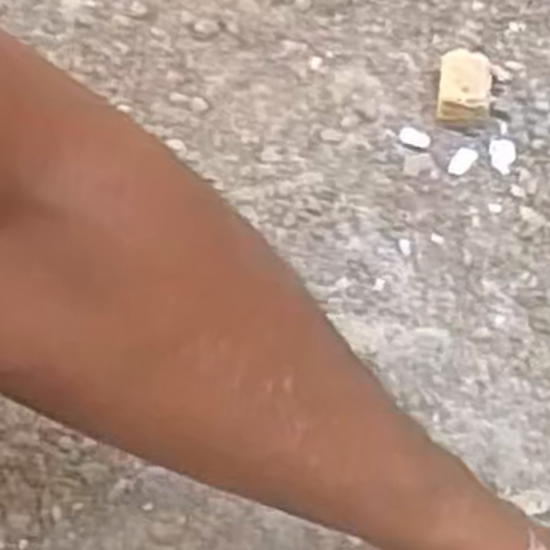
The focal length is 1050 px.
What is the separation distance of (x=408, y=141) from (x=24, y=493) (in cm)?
33.3

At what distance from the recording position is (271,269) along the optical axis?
1.139 ft

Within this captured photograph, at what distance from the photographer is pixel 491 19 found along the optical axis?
77.1cm

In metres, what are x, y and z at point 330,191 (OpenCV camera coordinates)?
(0.037, -0.055, 0.705)

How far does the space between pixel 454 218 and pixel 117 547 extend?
0.963ft

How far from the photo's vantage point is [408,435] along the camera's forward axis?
0.400m

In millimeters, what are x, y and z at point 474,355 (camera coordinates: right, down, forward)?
(121, 49, 630)

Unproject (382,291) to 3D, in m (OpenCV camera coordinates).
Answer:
(0.068, 0.011, 0.654)

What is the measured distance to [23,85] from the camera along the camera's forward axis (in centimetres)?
29.0

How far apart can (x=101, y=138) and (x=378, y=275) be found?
0.374 m

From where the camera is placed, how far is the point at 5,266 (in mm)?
299

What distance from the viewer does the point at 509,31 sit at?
2.502ft

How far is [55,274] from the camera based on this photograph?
0.996 feet

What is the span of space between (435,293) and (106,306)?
0.373m

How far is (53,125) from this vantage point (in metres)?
0.295

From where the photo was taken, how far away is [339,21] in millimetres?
789
